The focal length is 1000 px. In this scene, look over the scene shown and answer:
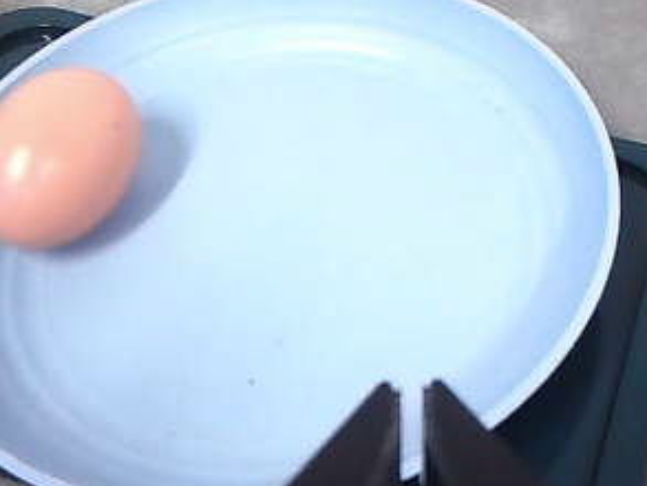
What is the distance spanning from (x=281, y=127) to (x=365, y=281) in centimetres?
6.8

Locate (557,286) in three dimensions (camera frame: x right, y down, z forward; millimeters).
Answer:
(62, 12, 263)

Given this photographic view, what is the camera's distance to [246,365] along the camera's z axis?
10.80 inches

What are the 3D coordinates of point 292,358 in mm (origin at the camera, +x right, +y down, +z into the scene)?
(-8, 31, 274)

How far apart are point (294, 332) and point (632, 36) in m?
0.18

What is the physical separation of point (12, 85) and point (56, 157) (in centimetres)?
5.2

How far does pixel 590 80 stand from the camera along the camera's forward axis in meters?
0.34

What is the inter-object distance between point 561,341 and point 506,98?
0.331 feet

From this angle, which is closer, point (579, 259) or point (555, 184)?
point (579, 259)

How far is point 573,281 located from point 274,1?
0.15 meters

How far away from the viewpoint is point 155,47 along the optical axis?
13.39 inches

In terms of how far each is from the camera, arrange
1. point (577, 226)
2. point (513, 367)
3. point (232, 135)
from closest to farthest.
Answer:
point (513, 367) < point (577, 226) < point (232, 135)

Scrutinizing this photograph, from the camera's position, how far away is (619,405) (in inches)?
10.08

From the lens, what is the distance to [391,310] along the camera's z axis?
0.918 ft

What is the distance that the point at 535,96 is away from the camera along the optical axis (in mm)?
303

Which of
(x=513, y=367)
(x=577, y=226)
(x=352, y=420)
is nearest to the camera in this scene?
(x=352, y=420)

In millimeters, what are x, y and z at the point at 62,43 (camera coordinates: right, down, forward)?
(-85, -65, 331)

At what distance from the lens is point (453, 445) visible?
0.10m

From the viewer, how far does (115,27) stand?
0.34m

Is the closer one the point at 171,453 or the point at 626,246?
the point at 171,453

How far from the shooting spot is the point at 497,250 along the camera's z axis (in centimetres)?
28.5

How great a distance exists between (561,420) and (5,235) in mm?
161

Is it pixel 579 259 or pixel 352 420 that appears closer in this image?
pixel 352 420
